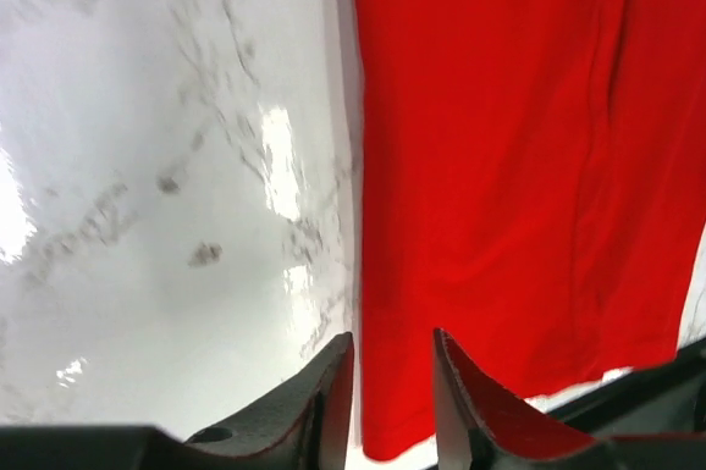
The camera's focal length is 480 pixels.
**Operator question: is the red cloth located at (550, 125) on the right of the gripper?**
Yes

**How much does the wrist need to advance for the fingertips to be even with the red cloth located at (550, 125) in centimetres?**
10.2

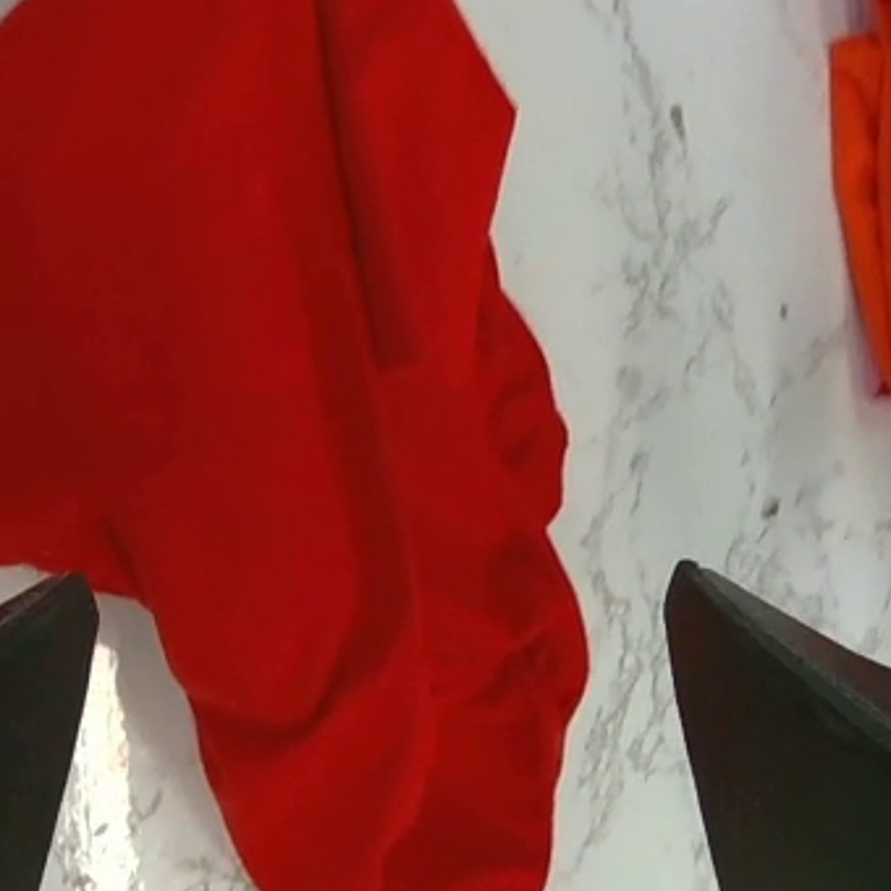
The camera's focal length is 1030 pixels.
**Operator question: is the red cloth located at (158, 323) on the right of the gripper?**
No

**How much does the wrist need to advance for the fingertips to be even with the red cloth located at (158, 323) in centimetres?**
8.8

